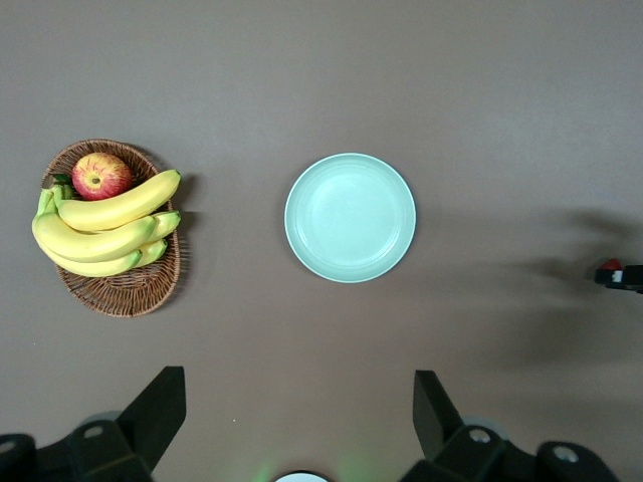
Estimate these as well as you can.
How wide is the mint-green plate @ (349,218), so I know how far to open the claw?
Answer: around 199mm
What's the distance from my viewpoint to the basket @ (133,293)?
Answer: around 639mm
